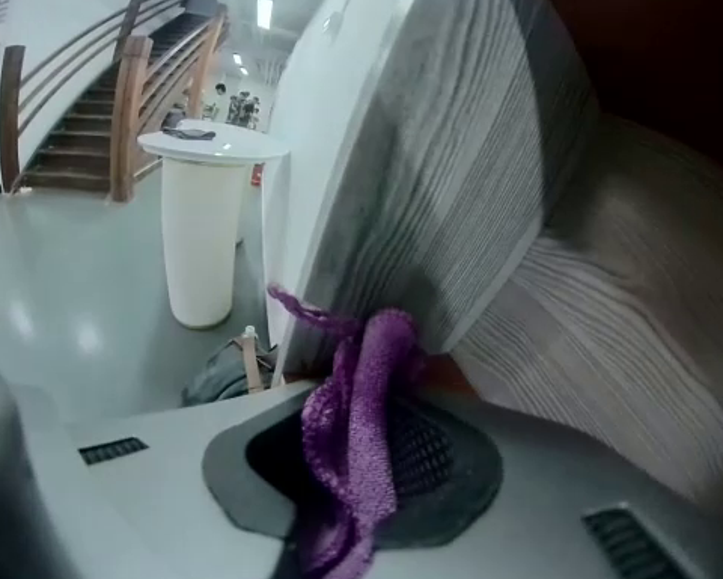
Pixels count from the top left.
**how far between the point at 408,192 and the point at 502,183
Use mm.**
The distance is about 48 millimetres.

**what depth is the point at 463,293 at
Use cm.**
The depth is 12.6 centimetres.

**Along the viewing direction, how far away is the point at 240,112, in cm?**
The camera is 349.3 centimetres from the point at 240,112.

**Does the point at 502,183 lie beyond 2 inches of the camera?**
Yes.

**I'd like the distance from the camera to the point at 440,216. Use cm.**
Roughly 8.1 centimetres from the viewpoint.

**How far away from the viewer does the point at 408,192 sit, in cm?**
Close to 6.9 centimetres.

